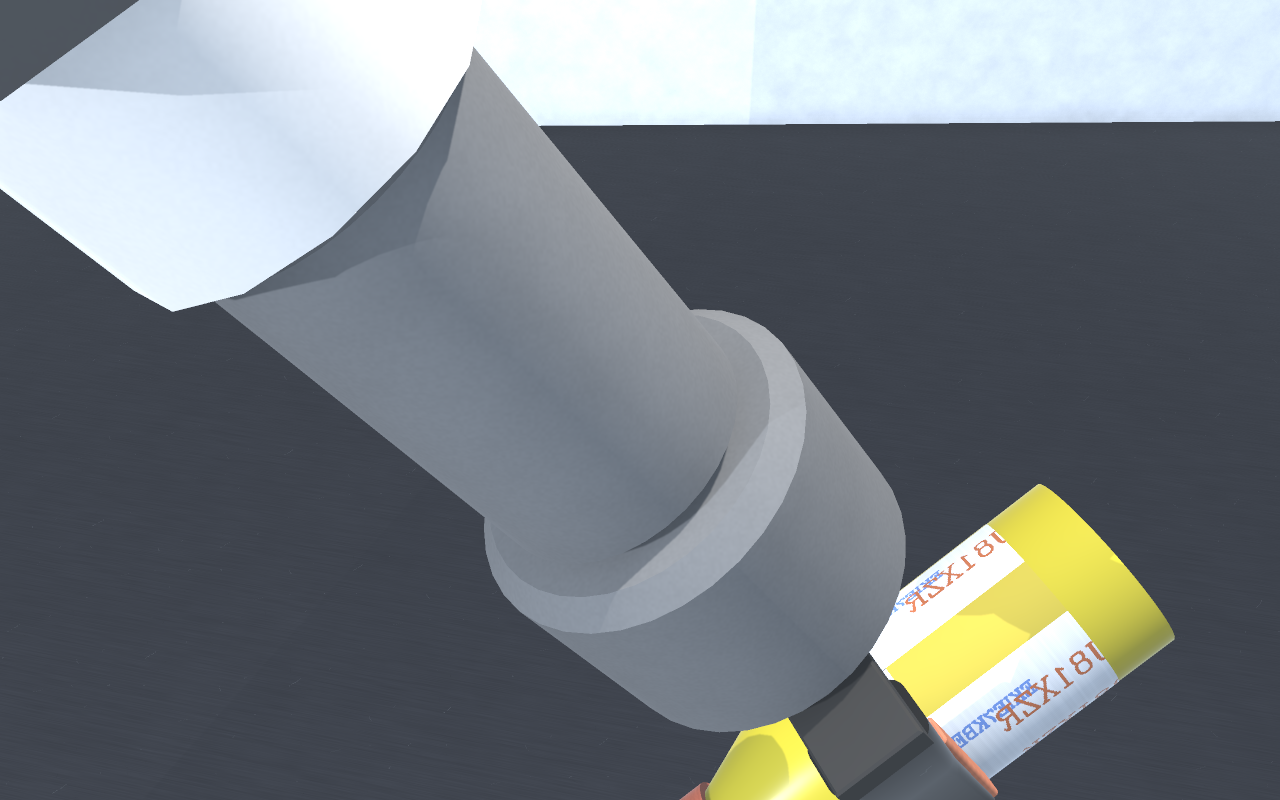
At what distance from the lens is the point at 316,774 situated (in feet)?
3.877

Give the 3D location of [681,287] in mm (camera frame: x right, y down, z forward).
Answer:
(63, -171, 1839)

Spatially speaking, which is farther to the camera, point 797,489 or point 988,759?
point 988,759

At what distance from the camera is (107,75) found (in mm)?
110

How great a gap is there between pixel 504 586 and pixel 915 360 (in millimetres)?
1553

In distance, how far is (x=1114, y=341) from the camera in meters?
1.726

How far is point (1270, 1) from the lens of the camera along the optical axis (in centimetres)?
211.6

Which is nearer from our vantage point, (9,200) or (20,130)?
(20,130)

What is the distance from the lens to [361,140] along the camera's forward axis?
0.406ft

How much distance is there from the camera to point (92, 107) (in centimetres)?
11.2

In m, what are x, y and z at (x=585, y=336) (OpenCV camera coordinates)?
(-0.007, -0.008, 0.156)

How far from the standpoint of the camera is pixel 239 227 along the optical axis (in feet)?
0.407

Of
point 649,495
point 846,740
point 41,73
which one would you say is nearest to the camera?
point 41,73

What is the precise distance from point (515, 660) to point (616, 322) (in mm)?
1172

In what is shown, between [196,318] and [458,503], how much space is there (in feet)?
1.919

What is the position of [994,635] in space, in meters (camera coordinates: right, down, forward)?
(0.075, 0.050, 0.254)

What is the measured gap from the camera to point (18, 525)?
4.756ft

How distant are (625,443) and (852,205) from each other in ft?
6.312

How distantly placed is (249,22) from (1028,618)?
7.88 inches

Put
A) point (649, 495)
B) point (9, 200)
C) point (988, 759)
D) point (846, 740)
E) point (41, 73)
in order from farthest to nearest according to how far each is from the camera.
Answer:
1. point (9, 200)
2. point (988, 759)
3. point (846, 740)
4. point (649, 495)
5. point (41, 73)

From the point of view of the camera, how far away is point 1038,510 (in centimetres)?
26.4

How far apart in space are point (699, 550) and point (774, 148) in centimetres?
207.8

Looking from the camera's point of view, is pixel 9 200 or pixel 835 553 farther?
pixel 9 200
